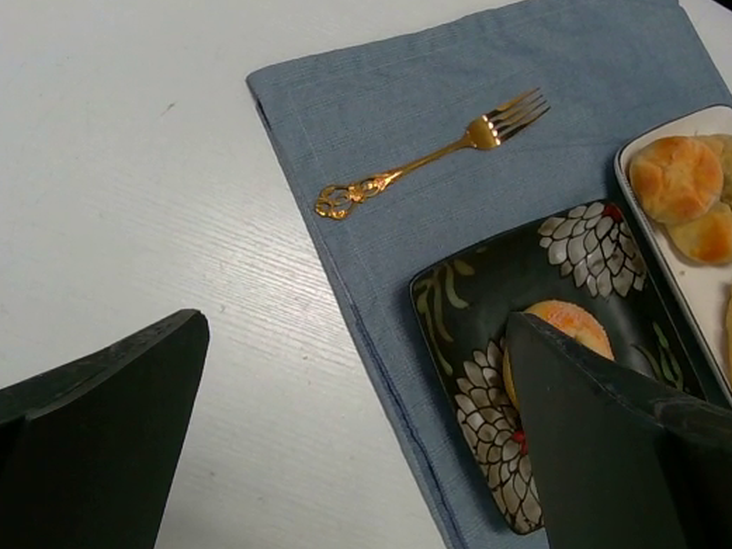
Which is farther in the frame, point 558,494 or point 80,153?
point 80,153

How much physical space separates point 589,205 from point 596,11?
0.200 metres

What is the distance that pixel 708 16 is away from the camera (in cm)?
52.7

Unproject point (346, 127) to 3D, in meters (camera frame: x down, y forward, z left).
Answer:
(-0.110, 0.410, 0.015)

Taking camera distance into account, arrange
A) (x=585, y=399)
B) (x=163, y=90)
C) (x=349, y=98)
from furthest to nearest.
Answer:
1. (x=349, y=98)
2. (x=163, y=90)
3. (x=585, y=399)

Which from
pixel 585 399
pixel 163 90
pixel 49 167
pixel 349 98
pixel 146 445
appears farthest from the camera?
pixel 349 98

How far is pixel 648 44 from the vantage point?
0.493m

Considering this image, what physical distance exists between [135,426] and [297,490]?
27.0cm

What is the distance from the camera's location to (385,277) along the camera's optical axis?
395mm

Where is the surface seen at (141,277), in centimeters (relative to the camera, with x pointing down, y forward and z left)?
(0.2, 35.9, 14.6)

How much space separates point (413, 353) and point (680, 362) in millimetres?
211

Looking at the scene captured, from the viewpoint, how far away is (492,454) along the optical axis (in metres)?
0.376

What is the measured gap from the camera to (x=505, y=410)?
0.392 m

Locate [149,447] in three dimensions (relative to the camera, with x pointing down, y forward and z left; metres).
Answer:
(0.037, 0.118, 0.046)

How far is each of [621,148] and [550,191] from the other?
0.269 ft

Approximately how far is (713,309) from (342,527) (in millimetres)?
343

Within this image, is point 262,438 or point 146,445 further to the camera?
point 262,438

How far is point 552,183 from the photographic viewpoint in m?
0.440

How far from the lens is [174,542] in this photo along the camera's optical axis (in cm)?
33.7

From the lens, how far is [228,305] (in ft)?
1.211

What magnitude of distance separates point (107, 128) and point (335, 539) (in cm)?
31.2

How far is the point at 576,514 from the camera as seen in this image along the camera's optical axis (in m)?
0.098

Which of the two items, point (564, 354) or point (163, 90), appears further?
point (163, 90)
